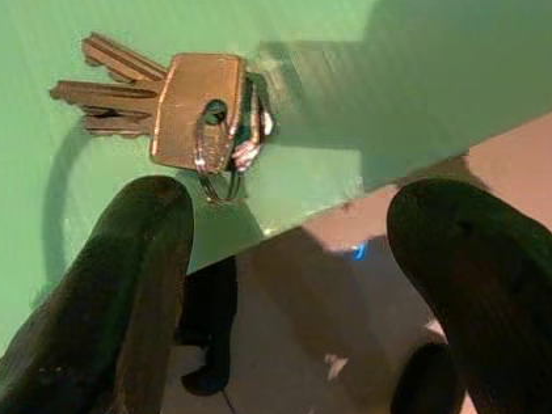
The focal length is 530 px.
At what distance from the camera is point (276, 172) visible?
0.394ft

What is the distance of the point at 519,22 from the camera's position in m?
0.108

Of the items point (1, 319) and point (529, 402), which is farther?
point (1, 319)

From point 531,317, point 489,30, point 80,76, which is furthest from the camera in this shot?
point 80,76

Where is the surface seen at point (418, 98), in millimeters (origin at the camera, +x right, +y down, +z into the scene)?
(31, -23, 113)

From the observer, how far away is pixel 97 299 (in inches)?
2.53

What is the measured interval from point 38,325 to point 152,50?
0.083 metres

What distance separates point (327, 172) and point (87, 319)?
0.068 m

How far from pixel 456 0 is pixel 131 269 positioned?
3.48 inches

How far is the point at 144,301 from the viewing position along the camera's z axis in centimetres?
6.8

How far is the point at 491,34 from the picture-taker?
0.358 ft

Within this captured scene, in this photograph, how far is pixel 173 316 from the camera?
3.40 inches

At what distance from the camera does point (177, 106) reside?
11.5cm

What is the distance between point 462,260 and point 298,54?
0.062 m

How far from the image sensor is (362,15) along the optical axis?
11.5 centimetres

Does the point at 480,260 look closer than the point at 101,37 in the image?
Yes

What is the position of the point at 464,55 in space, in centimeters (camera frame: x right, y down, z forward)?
(4.0, -3.2, 11.0)

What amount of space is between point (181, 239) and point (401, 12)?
0.224 ft

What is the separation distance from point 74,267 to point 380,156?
0.069 metres

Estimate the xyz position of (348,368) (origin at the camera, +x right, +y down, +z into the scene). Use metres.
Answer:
(0.083, 0.185, 0.619)

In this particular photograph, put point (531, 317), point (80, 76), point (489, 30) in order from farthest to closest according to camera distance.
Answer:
1. point (80, 76)
2. point (489, 30)
3. point (531, 317)

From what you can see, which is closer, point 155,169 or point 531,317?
point 531,317

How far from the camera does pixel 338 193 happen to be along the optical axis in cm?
11.6
